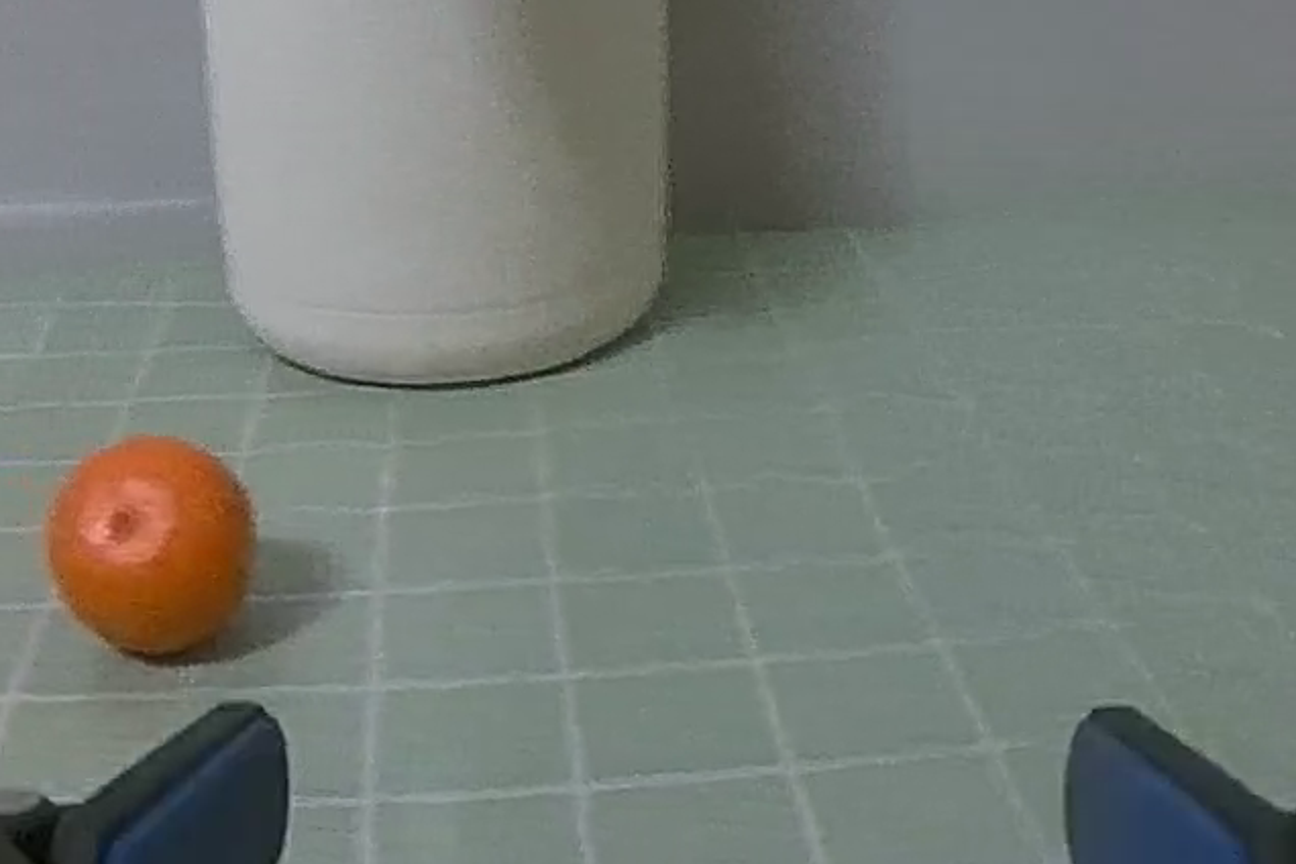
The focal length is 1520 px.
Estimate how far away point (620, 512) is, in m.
0.332
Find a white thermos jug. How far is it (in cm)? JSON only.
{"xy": [394, 1], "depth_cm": 34.4}
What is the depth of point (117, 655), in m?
0.277
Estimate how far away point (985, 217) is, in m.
0.515
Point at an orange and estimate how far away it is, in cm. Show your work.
Position in the image: (145, 526)
Endpoints: (149, 437), (149, 655)
Size in the image = 655 − 437 = 218 px
True size ≈ 4.1 cm
Depth = focal length × true size / size in the image = 1520 × 4.1 / 218 = 28.6 cm
